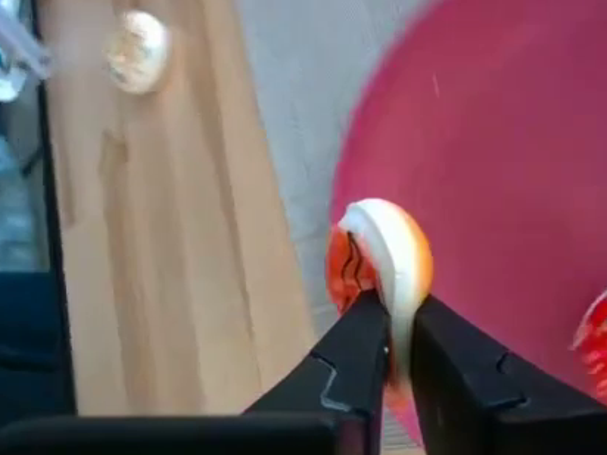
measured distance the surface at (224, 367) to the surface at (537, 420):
0.237 meters
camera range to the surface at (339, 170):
0.190 meters
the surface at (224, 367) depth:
0.271 meters
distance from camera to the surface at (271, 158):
0.257 meters
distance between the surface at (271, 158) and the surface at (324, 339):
0.186 meters
